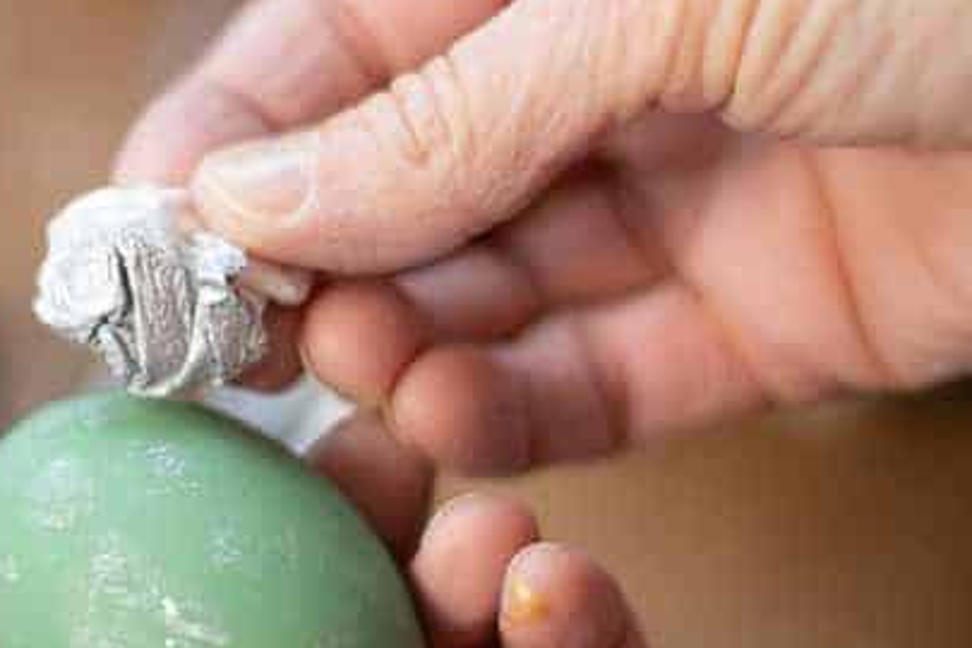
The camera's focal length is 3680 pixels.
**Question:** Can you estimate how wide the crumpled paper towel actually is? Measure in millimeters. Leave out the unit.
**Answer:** 29

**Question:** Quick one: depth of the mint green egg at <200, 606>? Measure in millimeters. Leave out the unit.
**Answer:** 434

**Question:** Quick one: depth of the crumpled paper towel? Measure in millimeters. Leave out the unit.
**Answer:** 444

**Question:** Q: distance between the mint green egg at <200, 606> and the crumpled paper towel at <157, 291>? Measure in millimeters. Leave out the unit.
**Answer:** 39

